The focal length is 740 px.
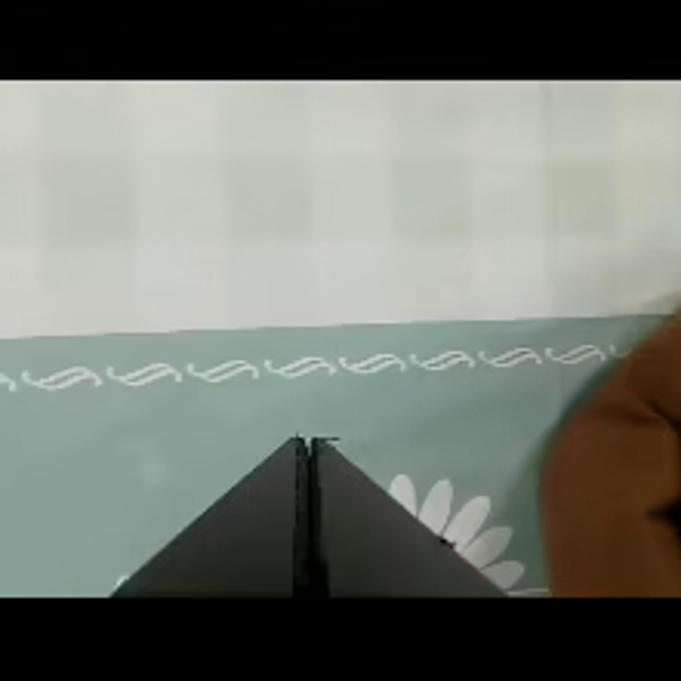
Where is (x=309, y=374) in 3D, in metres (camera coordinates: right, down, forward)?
(-0.014, 0.016, 0.341)

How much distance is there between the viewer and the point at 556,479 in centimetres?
35.0

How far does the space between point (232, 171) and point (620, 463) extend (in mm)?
220

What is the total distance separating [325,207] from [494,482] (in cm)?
15.5

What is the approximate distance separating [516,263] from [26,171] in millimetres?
228

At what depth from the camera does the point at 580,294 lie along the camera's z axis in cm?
37.1

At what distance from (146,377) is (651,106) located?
0.282m

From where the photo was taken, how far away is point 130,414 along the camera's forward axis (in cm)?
32.3

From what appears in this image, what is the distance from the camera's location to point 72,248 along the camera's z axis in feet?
1.043

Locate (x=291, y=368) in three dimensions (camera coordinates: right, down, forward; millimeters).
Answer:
(-23, 13, 339)

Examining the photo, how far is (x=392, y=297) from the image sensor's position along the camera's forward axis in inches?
13.77

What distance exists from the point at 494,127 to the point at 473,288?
0.078 meters

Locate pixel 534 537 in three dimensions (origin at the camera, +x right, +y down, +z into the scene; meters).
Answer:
(0.096, 0.097, 0.366)

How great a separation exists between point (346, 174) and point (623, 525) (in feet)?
0.659

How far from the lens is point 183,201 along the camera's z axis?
0.328m

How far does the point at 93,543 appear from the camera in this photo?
0.319m

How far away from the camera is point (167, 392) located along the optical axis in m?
0.327

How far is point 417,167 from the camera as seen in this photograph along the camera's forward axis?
1.155 feet
